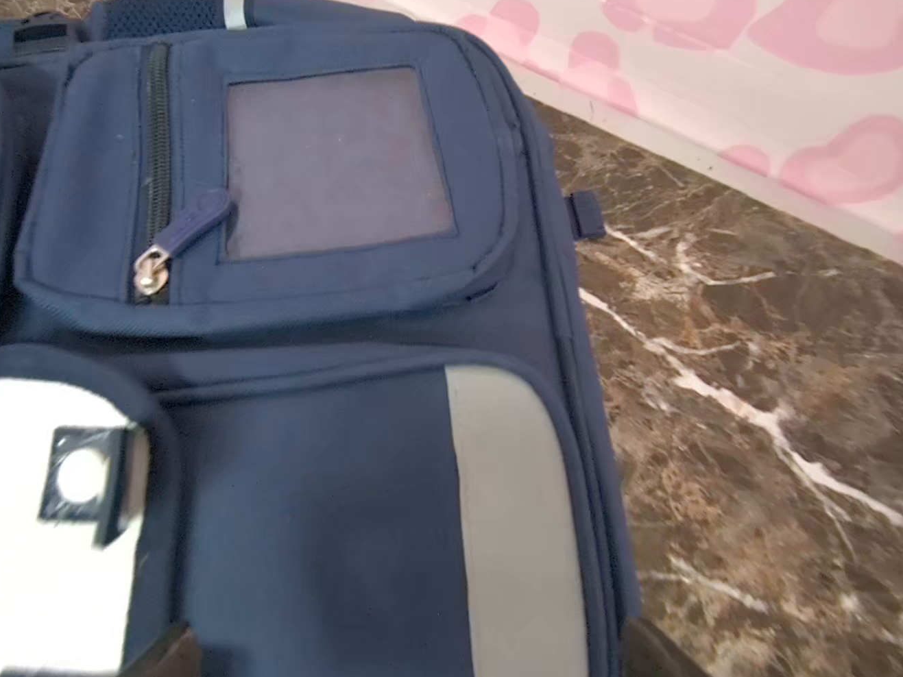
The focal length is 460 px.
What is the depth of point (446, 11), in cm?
30.5
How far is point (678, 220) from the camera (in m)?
0.266
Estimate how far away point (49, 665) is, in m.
0.120
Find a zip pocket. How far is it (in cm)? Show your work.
Location: (265, 171)
Edge pixels: (32, 198), (522, 160)
Apparent span = √((522 − 32)² + (198 − 160)²) = 491 px
True span ≈ 18.0 cm
Distance from the camera = focal length × true span / apparent span = 460 × 18.0 / 491 = 16.9 cm
